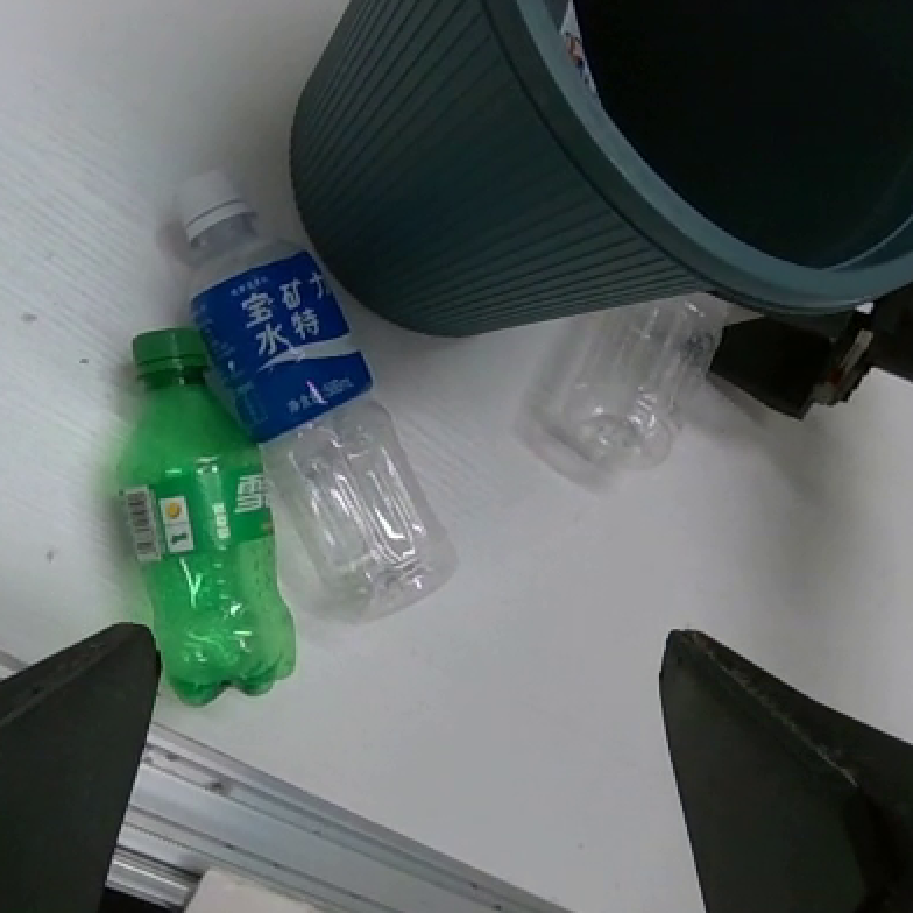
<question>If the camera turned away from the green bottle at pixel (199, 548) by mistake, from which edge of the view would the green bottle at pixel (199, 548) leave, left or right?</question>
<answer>left</answer>
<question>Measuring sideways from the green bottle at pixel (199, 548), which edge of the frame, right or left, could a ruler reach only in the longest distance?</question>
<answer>right</answer>
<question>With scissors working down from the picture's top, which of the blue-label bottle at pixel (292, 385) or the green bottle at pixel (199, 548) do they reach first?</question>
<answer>the blue-label bottle</answer>
